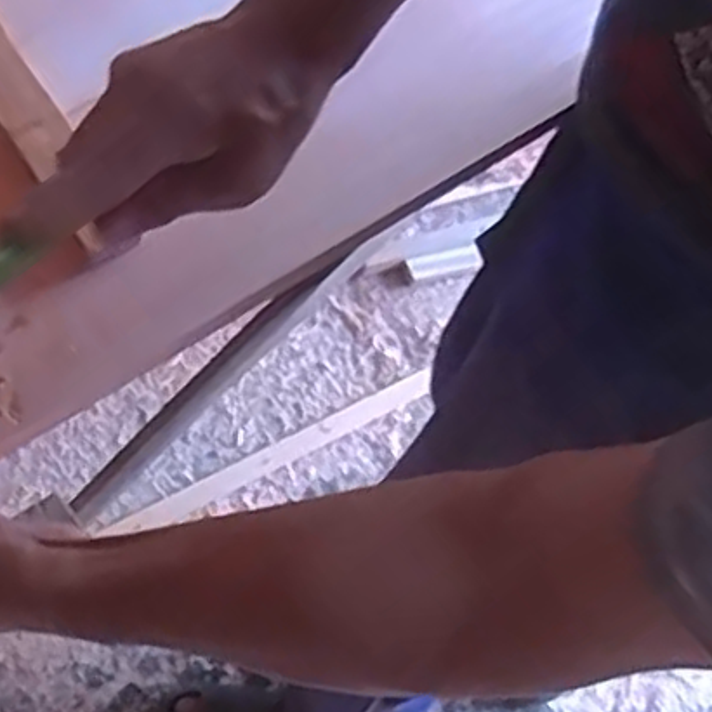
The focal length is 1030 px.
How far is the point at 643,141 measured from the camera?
0.439 metres

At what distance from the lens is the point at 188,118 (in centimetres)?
42.7

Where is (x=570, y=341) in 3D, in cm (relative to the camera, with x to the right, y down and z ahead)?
(9.9, -0.5, 49.9)

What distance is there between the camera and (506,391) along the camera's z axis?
556 millimetres

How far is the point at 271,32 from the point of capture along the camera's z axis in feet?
1.467

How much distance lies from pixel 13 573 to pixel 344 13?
277 millimetres

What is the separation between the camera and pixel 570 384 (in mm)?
503

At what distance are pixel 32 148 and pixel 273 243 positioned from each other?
13.8 cm

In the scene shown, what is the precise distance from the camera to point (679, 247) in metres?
0.429

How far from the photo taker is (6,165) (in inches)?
21.79

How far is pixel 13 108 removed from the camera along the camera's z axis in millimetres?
563

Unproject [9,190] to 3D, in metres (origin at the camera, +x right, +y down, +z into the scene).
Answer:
(-0.186, -0.087, 0.555)

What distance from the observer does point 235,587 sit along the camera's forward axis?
39.2 cm

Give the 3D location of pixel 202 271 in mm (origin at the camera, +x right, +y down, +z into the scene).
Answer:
(-84, -44, 565)

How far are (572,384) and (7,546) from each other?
0.273 metres
